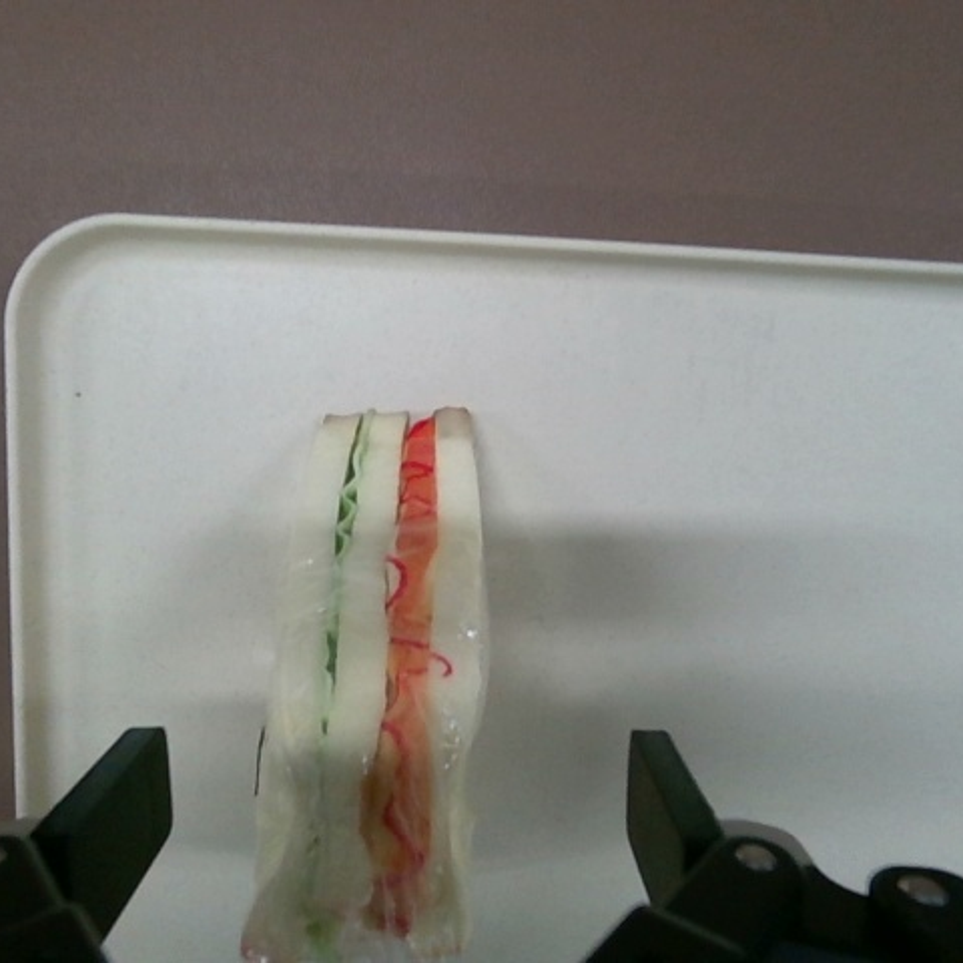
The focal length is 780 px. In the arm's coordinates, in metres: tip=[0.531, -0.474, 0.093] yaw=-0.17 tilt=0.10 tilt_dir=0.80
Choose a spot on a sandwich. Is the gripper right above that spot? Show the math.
Sandwich: pixel (378, 683)
Going straight down, the gripper lands at: (405, 741)
Gap right in the image ≈ -0.006 m
Gap up in the image ≈ 0.011 m
Image right, in the arm's axes = (cos(yaw), sin(yaw)) = (cos(-0.17), sin(-0.17)) = (0.986, -0.169)
Image up, in the arm's axes = (-sin(yaw), cos(yaw)) = (0.169, 0.986)
Move = gap right × image right + gap up × image up = -0.006 × (0.986, -0.169) + 0.011 × (0.169, 0.986) = (-0.004, 0.012) m
Target = tip + move = (0.531, -0.474) + (-0.004, 0.012) = (0.527, -0.462) m
Length of the move = √((-0.004)² + 0.012²) = 0.013 m
Lined up (within 0.02 m)? 0.013 < 0.02, so yes
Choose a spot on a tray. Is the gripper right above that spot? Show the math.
Tray: pixel (779, 462)
Going straight down, the gripper lands at: (405, 741)
Gap right in the image ≈ 0.122 m
Gap up in the image ≈ 0.052 m
Image right, in the arm's axes = (cos(yaw), sin(yaw)) = (cos(-0.17), sin(-0.17)) = (0.986, -0.169)
Image up, in the arm's axes = (-sin(yaw), cos(yaw)) = (0.169, 0.986)
Move = gap right × image right + gap up × image up = 0.122 × (0.986, -0.169) + 0.052 × (0.169, 0.986) = (0.129, 0.031) m
Target = tip + move = (0.531, -0.474) + (0.129, 0.031) = (0.660, -0.443) m
Length of the move = √(0.129² + 0.031²) = 0.133 m
Lined up (within 0.02 m)? 0.133 ≥ 0.02, so no
